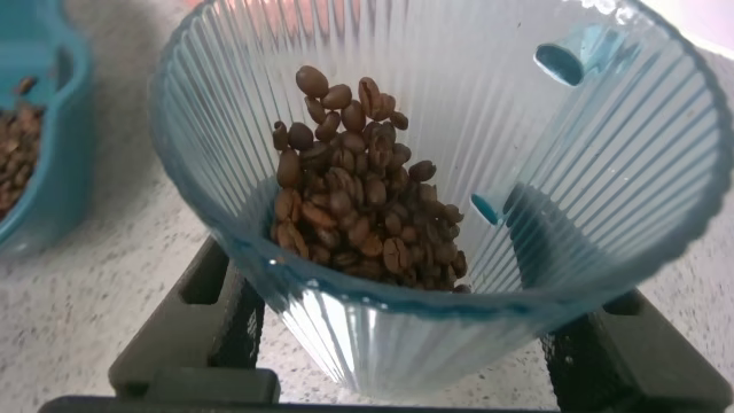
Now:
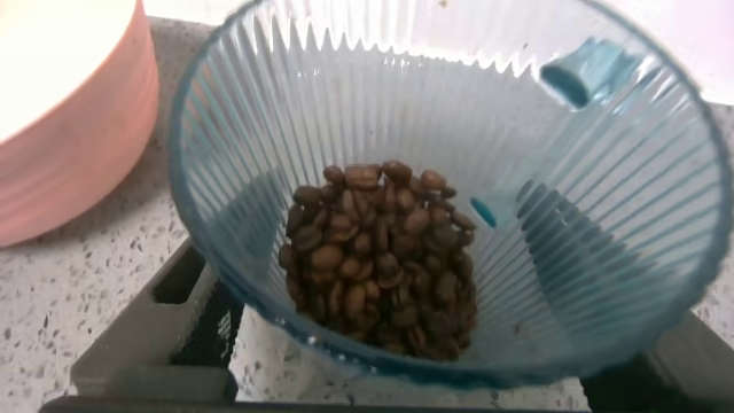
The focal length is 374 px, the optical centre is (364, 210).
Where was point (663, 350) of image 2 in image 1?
on the gripper
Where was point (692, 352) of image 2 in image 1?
on the gripper
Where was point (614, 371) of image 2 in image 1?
on the gripper
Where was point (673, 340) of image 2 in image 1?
on the gripper
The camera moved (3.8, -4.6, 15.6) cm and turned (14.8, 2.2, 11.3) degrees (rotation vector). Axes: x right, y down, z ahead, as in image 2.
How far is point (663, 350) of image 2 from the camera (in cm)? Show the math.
In image 1: it moves with the camera, so can't triangulate
Depth ≈ 7.1 cm
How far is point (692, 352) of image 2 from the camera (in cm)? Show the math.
In image 1: it moves with the camera, so can't triangulate
Depth ≈ 7.0 cm
